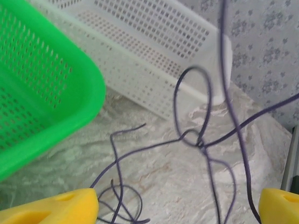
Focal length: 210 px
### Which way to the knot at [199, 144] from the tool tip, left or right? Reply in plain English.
With respect to the fingers, the knot at [199, 144] is located on the right.

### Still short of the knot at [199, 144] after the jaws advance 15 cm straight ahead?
yes

